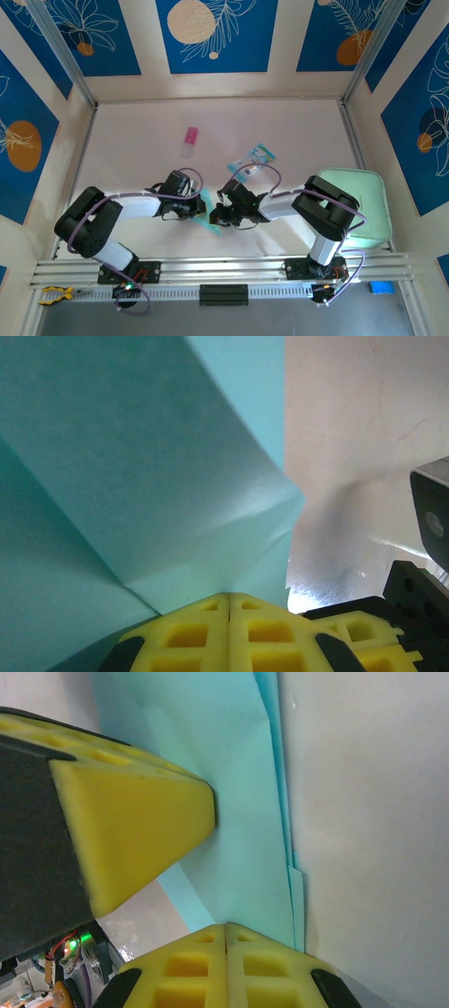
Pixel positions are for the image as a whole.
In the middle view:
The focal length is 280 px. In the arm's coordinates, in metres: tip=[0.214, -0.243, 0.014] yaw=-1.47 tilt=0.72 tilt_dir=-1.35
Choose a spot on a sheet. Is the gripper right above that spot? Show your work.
Sheet: pixel (140, 462)
Going straight down, the gripper lands at: (229, 606)
Error right in the image ≈ -0.026 m
Error up in the image ≈ 0.055 m
Image right, in the arm's axes = (cos(yaw), sin(yaw)) = (cos(-1.47), sin(-1.47)) = (0.101, -0.995)
Image up, in the arm's axes = (-sin(yaw), cos(yaw)) = (0.995, 0.101)
Move = error right * image right + error up * image up = -0.026 * (0.101, -0.995) + 0.055 * (0.995, 0.101) = (0.052, 0.031) m
Goal = tip + move = (0.214, -0.243) + (0.052, 0.031) = (0.266, -0.212) m
Length of the move = sqrt(0.052^2 + 0.031^2) = 0.061 m
Lined up (within 0.02 m)? 0.061 >= 0.02, so no
